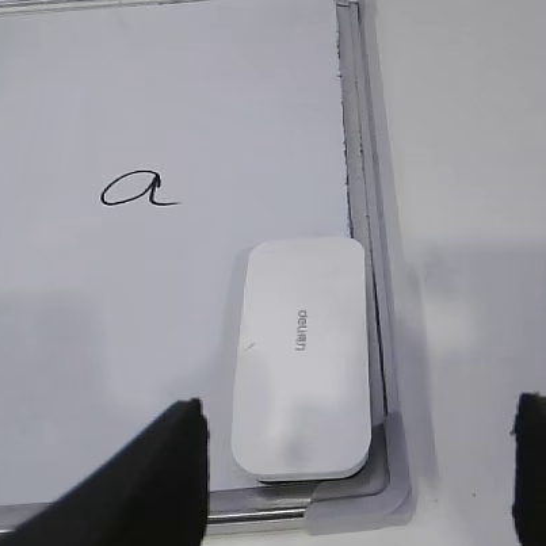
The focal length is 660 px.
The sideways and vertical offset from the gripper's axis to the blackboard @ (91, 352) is 5.4 inches left and 3.8 inches down.
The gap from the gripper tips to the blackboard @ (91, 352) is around 10.6 inches.
